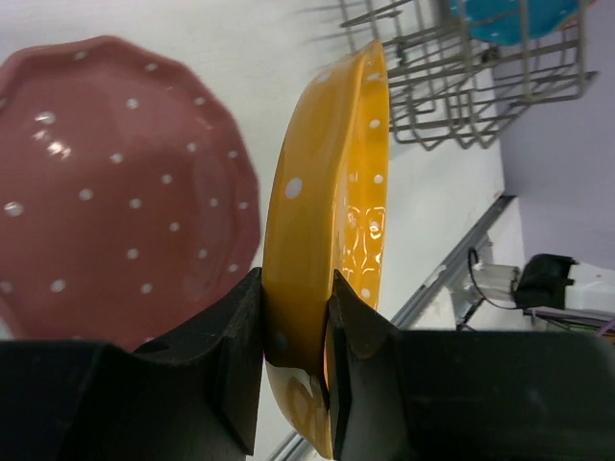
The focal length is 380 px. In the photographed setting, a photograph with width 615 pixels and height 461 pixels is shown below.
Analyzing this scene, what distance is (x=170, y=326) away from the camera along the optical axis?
25.0cm

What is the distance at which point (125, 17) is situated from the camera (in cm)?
26.3

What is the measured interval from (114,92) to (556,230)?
3.091 ft

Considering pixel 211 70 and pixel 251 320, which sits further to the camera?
pixel 211 70

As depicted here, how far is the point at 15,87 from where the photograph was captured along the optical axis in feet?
0.570

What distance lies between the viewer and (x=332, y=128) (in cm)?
12.0

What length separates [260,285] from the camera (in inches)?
4.91

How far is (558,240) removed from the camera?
0.866 metres

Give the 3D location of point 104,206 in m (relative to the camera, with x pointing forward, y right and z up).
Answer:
(0.215, -0.119, 0.017)

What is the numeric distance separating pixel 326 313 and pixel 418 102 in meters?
0.489

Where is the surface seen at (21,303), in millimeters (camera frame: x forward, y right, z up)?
(178, -138, -32)

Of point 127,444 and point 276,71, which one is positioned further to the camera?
point 276,71

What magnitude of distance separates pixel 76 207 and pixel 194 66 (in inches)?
6.38

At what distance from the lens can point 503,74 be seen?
29.88 inches

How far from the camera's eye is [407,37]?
1.661ft

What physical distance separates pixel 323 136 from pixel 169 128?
0.542 feet

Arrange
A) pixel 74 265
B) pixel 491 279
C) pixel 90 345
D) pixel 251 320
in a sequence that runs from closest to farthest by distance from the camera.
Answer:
pixel 90 345, pixel 251 320, pixel 74 265, pixel 491 279

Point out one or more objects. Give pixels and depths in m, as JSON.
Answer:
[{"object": "pink plate", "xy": [116, 192], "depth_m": 0.221}]
